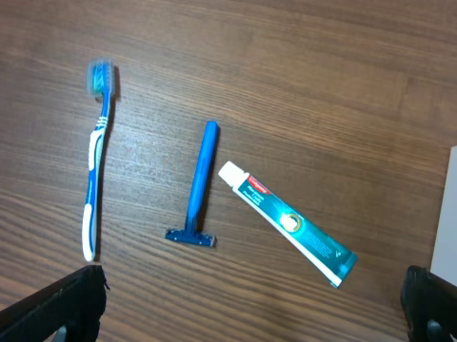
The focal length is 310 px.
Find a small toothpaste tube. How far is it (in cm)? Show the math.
Pixel: (329, 256)
Edge pixels: (230, 161), (347, 273)
Apparent span = sqrt((347 - 230)^2 + (273 - 161)^2) = 162 px
Actual span: about 14.2 cm
Distance from the camera = focal length * actual span / apparent span = 310 * 14.2 / 162 = 27.2 cm
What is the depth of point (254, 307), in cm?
26.8
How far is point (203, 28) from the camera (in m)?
0.32
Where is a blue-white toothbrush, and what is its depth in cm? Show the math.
Pixel: (101, 85)
Edge pixels: (95, 253), (101, 59)
Apparent span = sqrt((101 - 95)^2 + (253 - 59)^2) = 194 px
Actual span: about 18.2 cm
Distance from the camera = focal length * actual span / apparent span = 310 * 18.2 / 194 = 29.1 cm
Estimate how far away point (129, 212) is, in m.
0.28
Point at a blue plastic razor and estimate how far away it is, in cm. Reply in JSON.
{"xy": [188, 236], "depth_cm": 26.8}
